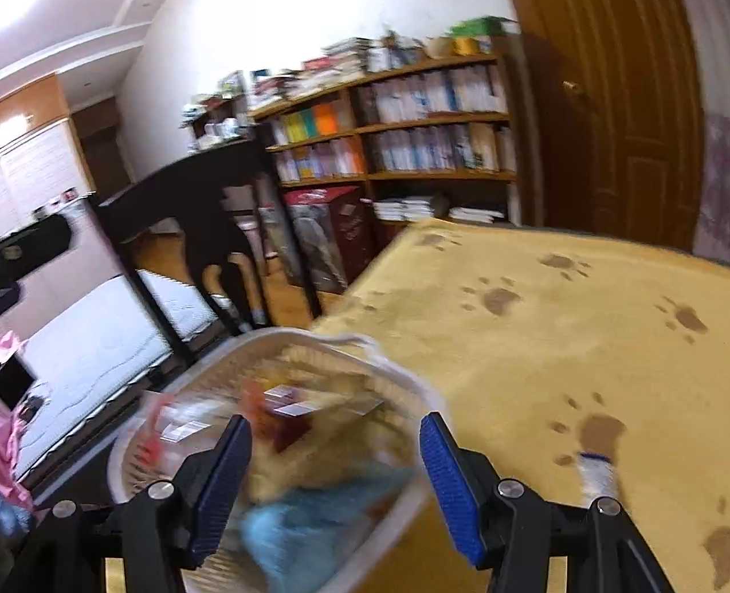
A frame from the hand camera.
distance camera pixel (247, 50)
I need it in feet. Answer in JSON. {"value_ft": 6.6}
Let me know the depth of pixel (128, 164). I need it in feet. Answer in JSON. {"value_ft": 14.7}
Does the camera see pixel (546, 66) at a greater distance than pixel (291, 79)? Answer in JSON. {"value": false}
